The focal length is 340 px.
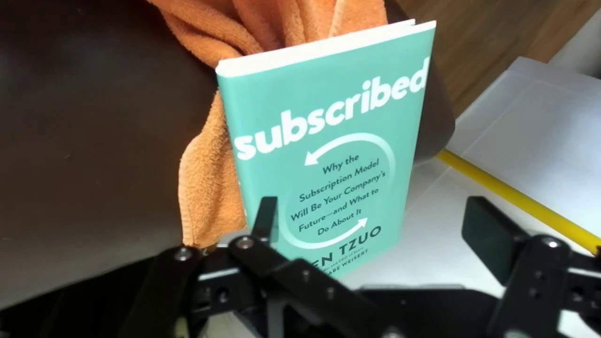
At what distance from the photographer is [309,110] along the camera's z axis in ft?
0.75

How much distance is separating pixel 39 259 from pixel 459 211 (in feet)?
5.78

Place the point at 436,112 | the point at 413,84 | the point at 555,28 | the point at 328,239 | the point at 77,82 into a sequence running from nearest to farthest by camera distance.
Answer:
the point at 77,82
the point at 413,84
the point at 328,239
the point at 436,112
the point at 555,28

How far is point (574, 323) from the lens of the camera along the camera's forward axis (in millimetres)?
1173

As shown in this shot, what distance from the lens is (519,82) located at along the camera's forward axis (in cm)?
204.6

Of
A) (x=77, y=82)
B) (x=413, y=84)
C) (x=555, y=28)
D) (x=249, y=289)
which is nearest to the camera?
(x=249, y=289)

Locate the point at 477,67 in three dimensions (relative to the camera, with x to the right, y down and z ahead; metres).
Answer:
(0.954, -0.562, 1.880)

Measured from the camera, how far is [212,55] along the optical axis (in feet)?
0.77

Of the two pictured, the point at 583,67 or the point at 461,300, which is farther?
the point at 583,67

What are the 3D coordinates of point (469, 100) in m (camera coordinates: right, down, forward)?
(0.969, -0.407, 2.000)

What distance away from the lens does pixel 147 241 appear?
26.9 centimetres

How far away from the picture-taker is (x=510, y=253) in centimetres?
12.5

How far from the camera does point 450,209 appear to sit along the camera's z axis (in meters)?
1.73

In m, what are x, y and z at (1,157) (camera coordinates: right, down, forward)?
(-0.172, -0.007, 0.197)

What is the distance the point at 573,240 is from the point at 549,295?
65.82 inches

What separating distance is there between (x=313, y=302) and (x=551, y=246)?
3.35 inches

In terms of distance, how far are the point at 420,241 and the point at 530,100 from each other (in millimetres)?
1052

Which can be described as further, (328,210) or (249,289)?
(328,210)

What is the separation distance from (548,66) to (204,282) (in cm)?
252.4

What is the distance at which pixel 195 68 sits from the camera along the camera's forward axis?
24.3cm

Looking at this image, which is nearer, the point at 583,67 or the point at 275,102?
the point at 275,102

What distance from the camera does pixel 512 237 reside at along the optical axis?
125 millimetres

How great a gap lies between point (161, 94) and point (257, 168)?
0.08 m
